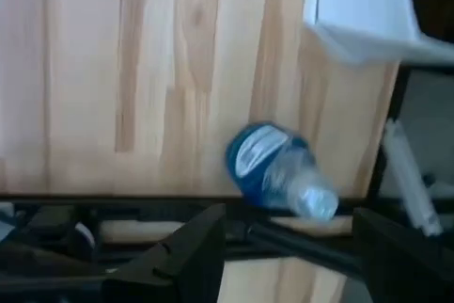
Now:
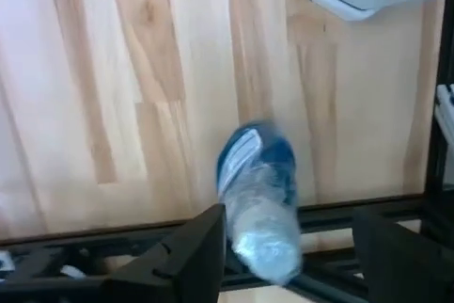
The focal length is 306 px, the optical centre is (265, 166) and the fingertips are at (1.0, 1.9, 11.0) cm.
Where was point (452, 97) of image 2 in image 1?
[396, 129]
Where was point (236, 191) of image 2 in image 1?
[275, 167]
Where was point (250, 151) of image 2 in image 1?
[277, 140]
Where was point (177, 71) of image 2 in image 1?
[209, 70]
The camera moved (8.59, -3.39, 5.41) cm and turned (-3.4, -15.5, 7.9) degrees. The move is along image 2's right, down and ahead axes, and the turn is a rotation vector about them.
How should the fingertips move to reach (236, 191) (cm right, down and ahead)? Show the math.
In image 1: (275, 167)
Lens distortion: small
With the camera's turn undone = (275, 167) rotated by (3.4, 15.5, -7.9) degrees = (359, 141)
Shift in x = 359 − 236 = 123 px
Pixels from centre = 359 − 265 = 94 px
Depth = (focal length × move right − pixels from centre × move ahead) ÷ shift = (306 × 8.59 − 94 × 5.41) ÷ 123 = (2628.54 − 508.54) ÷ 123 = 2120 ÷ 123 = 17.2 cm
Right of the camera = (x − centre x) × depth ÷ focal length = (236 − 265) × 17.2 ÷ 306 = -1.6 cm
Down from the camera = (y − centre y) × depth ÷ focal length = (191 − 166) × 17.2 ÷ 306 = 1.4 cm
Offset = (right, down, depth) − fingertips = (-1.6, 1.4, 17.2) − (1.0, 1.9, 11.0) = (-2.6, -0.5, 6.2) cm
Would closing now pinch that exact spot? no
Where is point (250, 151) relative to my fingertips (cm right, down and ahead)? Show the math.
In image 1: (277, 140)
Lens distortion: small
With the camera's turn undone = (277, 140) rotated by (3.4, 15.5, -7.9) degrees = (358, 112)
Shift in x = 358 − 250 = 108 px
Pixels from centre = 358 − 265 = 93 px
Depth = (focal length × move right − pixels from centre × move ahead) ÷ shift = (306 × 8.59 − 93 × 5.41) ÷ 108 = (2628.54 − 503.13) ÷ 108 = 2125.41 ÷ 108 = 19.7 cm
Right of the camera = (x − centre x) × depth ÷ focal length = (250 − 265) × 19.7 ÷ 306 = -1.0 cm
Down from the camera = (y − centre y) × depth ÷ focal length = (151 − 166) × 19.7 ÷ 306 = -1.0 cm
Offset = (right, down, depth) − fingertips = (-1.0, -1.0, 19.7) − (1.0, 1.9, 11.0) = (-2.0, -2.9, 8.7) cm
Would closing now pinch that exact spot? no
